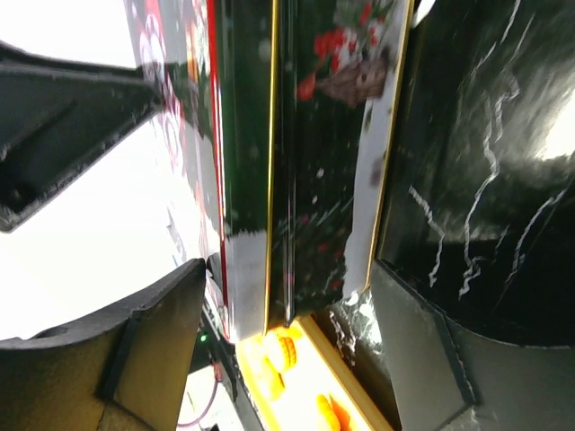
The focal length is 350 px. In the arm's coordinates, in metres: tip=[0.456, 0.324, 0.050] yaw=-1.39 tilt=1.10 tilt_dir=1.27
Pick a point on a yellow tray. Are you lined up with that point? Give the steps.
Yellow tray: pixel (362, 415)
Where the gripper would land if lowered straight down: (286, 265)
Offset right in the picture ≈ 0.025 m
Offset up in the picture ≈ -0.087 m
Picture right, in the arm's axes = (cos(yaw), sin(yaw)) = (cos(-1.39), sin(-1.39)) = (0.180, -0.984)
Picture up, in the arm's axes = (-sin(yaw), cos(yaw)) = (0.984, 0.180)
Move = offset right × picture right + offset up × picture up = 0.025 × (0.180, -0.984) + (-0.087) × (0.984, 0.180) = (-0.081, -0.040) m
Goal = tip + move = (0.456, 0.324) + (-0.081, -0.040) = (0.375, 0.284) m
Distance to move = √((-0.081)² + (-0.040)²) = 0.090 m
Lined up (within 0.02 m)? 0.090 ≥ 0.02, so no
